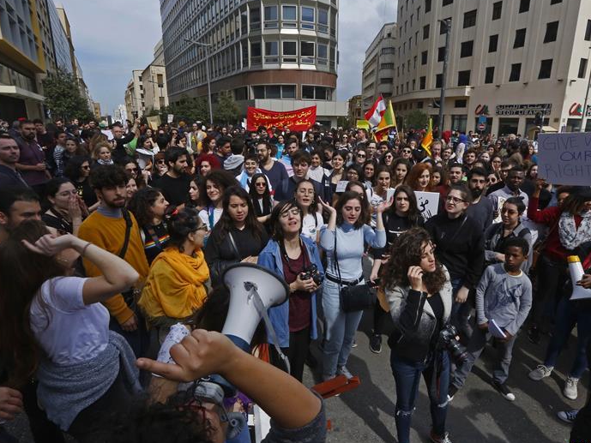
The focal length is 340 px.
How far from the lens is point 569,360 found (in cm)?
366

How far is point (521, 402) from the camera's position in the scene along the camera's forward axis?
10.2 ft

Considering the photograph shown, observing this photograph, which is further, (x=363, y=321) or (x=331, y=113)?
(x=331, y=113)

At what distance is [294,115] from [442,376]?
448 inches

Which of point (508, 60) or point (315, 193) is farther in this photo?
point (508, 60)

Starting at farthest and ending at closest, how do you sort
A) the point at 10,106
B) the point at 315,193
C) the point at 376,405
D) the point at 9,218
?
the point at 10,106 → the point at 315,193 → the point at 376,405 → the point at 9,218

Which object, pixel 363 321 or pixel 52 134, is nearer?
pixel 363 321

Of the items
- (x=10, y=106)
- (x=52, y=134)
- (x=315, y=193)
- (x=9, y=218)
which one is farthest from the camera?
(x=10, y=106)

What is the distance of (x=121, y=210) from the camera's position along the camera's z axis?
3054 millimetres

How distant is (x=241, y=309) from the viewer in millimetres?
1395

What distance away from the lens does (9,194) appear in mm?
2695

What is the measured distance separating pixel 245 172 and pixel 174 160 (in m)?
1.12

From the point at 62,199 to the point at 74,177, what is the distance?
6.27ft

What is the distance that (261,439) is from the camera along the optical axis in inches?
57.1

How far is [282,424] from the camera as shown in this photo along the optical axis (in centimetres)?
98

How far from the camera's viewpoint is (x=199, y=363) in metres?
0.91

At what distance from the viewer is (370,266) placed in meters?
5.85

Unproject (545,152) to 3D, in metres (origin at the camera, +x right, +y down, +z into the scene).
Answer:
(3.31, -0.91, 4.30)

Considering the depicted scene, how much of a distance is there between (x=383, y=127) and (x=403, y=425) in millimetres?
9836

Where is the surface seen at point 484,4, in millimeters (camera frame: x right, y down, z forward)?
(16980, -19487, 29376)

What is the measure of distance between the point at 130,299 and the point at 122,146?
6428mm

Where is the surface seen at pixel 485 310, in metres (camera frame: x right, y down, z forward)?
(1.87, 0.88, 3.26)

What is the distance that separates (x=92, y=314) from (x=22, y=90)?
31.5m
